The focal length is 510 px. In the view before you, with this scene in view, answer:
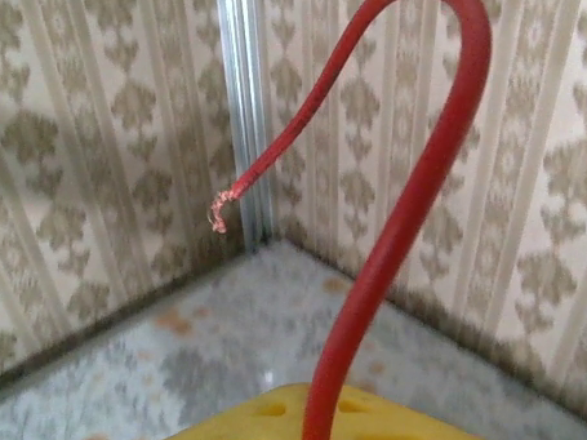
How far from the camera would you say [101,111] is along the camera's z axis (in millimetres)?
674

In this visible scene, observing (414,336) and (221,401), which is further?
(414,336)

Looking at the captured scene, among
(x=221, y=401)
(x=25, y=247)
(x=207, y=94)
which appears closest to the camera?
(x=221, y=401)

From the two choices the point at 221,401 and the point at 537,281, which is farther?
the point at 221,401

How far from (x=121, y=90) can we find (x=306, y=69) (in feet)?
0.836

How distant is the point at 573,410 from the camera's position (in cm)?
60.6

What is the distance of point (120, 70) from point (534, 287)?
0.588 meters

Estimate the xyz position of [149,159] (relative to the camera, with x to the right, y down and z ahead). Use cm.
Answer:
(-21.4, -9.0, 75.1)

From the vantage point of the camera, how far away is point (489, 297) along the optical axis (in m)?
0.634

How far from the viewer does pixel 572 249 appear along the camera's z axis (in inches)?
20.68

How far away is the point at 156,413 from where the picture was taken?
24.56 inches

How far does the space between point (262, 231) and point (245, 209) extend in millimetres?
59

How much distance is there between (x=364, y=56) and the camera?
62.6 centimetres

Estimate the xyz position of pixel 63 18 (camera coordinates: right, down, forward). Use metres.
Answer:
(-0.272, -0.239, 0.598)

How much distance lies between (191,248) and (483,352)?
1.626 ft

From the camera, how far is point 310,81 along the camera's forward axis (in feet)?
2.347

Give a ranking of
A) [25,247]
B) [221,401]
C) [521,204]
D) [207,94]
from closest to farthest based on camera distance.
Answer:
1. [521,204]
2. [221,401]
3. [25,247]
4. [207,94]

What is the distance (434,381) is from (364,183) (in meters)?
0.282

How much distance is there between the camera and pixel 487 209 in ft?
1.920

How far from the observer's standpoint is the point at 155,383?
0.661 metres

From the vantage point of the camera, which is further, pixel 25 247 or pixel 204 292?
pixel 204 292

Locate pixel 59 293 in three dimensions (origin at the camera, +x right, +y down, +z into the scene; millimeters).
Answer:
(-338, 107, 736)

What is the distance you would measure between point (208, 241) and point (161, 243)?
94mm
